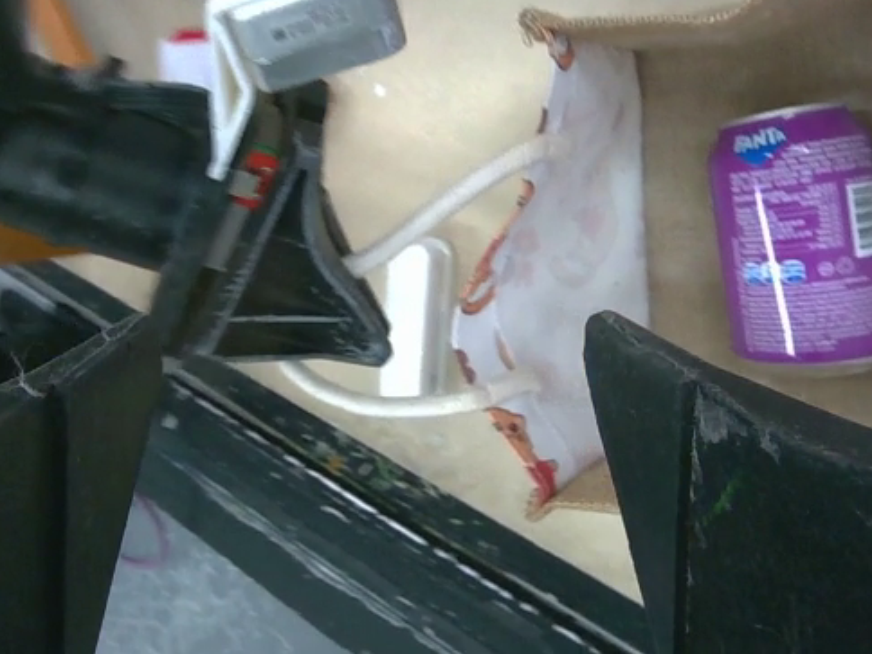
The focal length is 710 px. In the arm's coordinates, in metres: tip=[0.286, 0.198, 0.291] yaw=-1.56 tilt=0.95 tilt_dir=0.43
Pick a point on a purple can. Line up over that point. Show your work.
Purple can: pixel (804, 256)
Going straight down, the gripper lands at: (612, 254)
Offset right in the picture ~ 0.083 m
Offset up in the picture ~ 0.003 m
Picture right, in the arm's axes = (cos(yaw), sin(yaw)) = (cos(-1.56), sin(-1.56)) = (0.011, -1.000)
Picture up, in the arm's axes = (-sin(yaw), cos(yaw)) = (1.000, 0.011)
Move = offset right * picture right + offset up * picture up = 0.083 * (0.011, -1.000) + 0.003 * (1.000, 0.011) = (0.004, -0.083) m
New position = tip + move = (0.286, 0.198) + (0.004, -0.083) = (0.290, 0.115) m
Length of the move = sqrt(0.004**2 + (-0.083)**2) = 0.083 m
Lined up already (within 0.02 m)? 0.083 >= 0.02, so no
